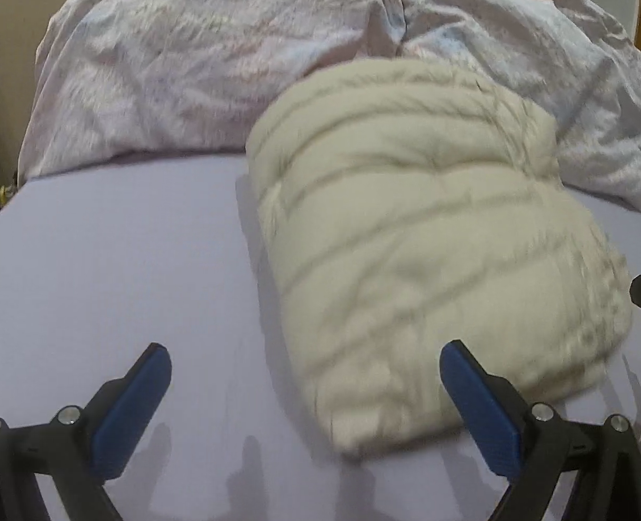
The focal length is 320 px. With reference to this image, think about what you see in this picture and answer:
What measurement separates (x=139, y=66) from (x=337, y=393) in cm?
41.8

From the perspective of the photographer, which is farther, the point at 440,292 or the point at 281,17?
the point at 281,17

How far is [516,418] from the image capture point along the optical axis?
0.07m

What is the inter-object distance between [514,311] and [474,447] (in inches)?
3.69

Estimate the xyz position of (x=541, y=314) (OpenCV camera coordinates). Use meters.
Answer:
(0.110, 0.027, 0.132)

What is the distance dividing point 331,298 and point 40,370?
22.5cm

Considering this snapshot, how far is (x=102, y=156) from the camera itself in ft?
1.17

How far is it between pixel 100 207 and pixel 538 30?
0.61 m

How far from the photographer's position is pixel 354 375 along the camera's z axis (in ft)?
0.47

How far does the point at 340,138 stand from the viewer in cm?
20.8

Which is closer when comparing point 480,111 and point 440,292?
point 440,292

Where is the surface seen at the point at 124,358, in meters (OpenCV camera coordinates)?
(-0.135, 0.069, 0.187)

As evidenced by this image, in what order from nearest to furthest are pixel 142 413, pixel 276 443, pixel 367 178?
pixel 142 413 → pixel 276 443 → pixel 367 178

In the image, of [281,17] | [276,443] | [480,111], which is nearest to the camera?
[276,443]

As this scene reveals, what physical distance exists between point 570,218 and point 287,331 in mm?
209

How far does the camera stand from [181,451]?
0.15 m

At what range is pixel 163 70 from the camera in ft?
1.03

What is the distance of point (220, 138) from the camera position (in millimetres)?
363

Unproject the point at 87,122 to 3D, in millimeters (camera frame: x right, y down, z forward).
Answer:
(-320, -190, 331)

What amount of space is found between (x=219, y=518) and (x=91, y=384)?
12.4 cm

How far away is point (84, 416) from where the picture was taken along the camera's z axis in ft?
0.20

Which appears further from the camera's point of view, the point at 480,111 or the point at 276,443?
the point at 480,111

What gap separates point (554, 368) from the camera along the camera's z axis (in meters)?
0.13
